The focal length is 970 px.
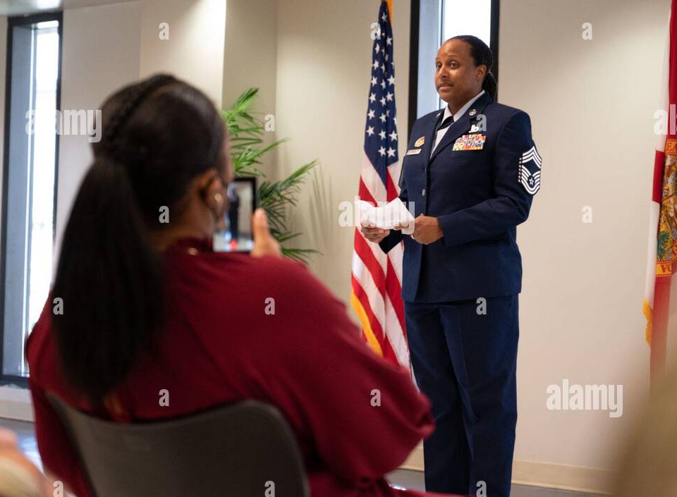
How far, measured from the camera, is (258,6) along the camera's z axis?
18.6 ft

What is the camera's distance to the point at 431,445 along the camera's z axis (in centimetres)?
339

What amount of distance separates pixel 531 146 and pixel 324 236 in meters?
2.28

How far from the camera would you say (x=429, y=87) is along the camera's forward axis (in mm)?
5242

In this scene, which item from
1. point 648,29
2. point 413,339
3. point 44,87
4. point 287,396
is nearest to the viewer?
point 287,396

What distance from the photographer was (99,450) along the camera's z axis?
1.30 meters

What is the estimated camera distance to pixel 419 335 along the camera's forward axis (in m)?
3.42

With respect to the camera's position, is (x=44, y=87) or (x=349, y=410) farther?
(x=44, y=87)

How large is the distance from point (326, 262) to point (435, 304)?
2193 mm

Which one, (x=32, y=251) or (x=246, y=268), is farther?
(x=32, y=251)

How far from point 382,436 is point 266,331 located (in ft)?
0.72

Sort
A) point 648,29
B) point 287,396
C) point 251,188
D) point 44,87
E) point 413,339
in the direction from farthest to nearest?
point 44,87 → point 251,188 → point 648,29 → point 413,339 → point 287,396

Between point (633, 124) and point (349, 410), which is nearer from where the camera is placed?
point (349, 410)

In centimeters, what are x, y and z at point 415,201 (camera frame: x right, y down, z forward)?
(28, -17, 351)

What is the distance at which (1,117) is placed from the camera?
7104 mm

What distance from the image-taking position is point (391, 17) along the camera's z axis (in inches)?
191

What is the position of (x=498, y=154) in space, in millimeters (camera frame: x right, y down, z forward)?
(548, -323, 3309)

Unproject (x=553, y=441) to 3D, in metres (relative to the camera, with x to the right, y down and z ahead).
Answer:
(1.06, 0.95, 4.77)

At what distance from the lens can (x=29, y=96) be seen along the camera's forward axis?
710 centimetres

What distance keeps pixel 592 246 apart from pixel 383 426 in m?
3.54

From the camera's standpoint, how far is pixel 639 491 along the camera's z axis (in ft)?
0.75

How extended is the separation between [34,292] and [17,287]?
0.40 ft

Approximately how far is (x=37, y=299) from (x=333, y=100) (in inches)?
116
